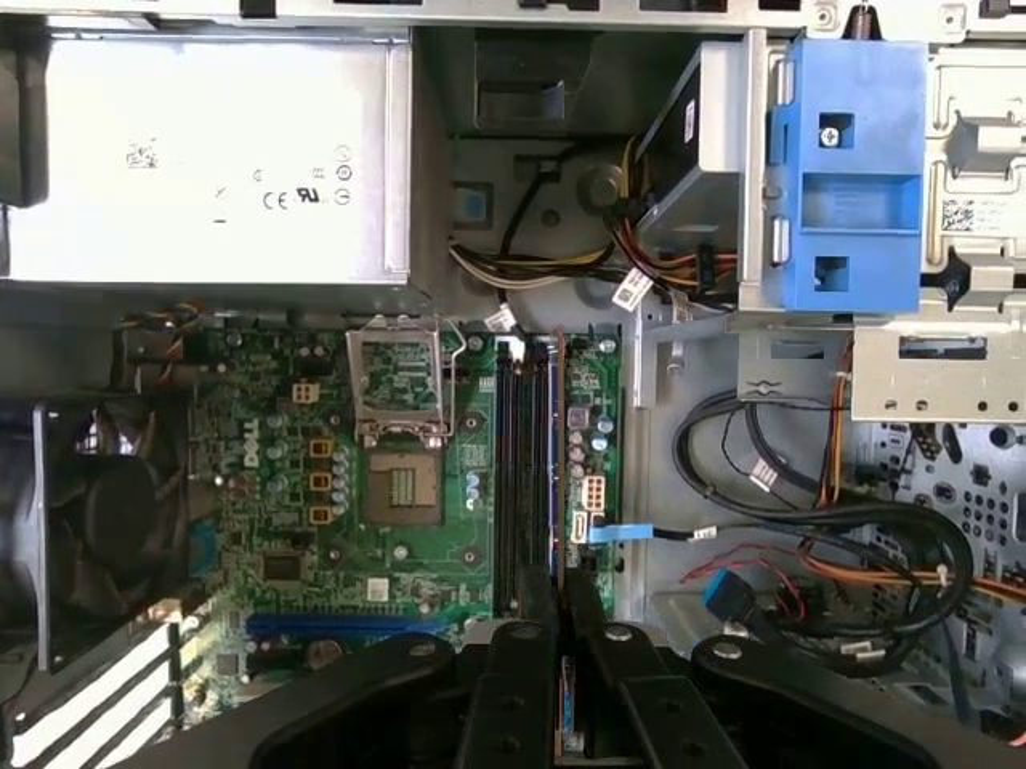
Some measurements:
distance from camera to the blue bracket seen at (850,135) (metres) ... 0.192
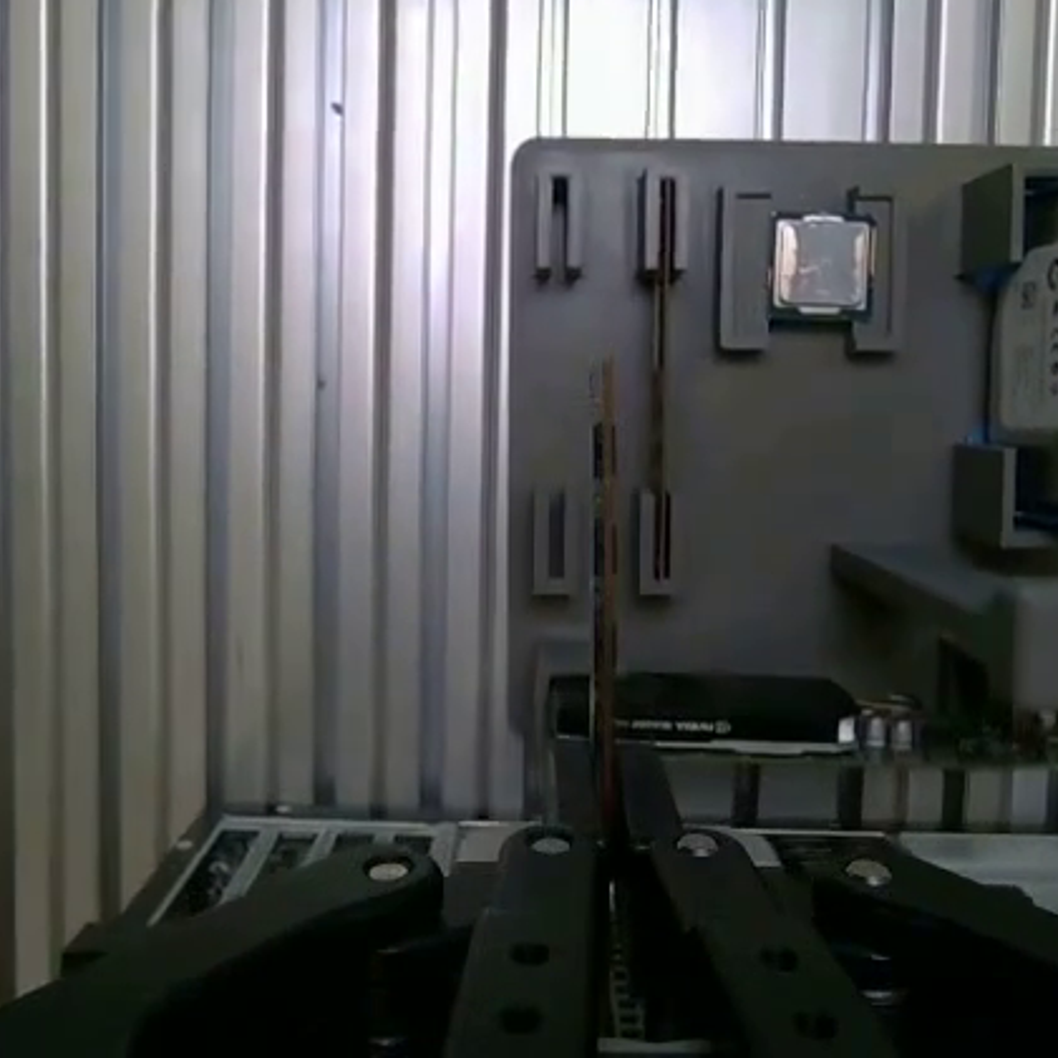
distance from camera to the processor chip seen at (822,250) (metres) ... 0.340
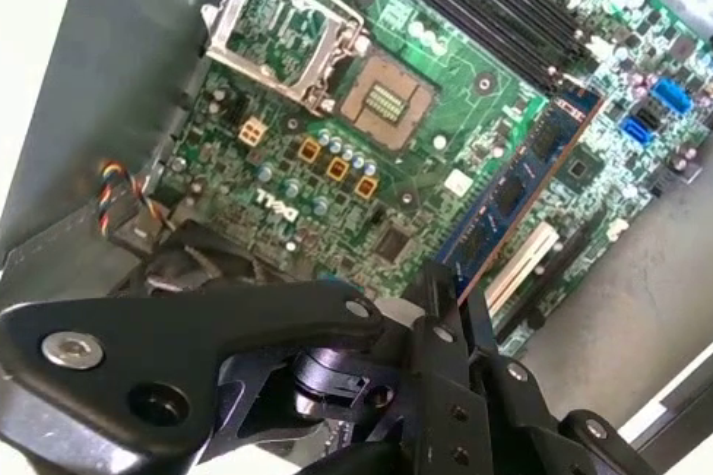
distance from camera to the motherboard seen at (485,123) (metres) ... 0.317
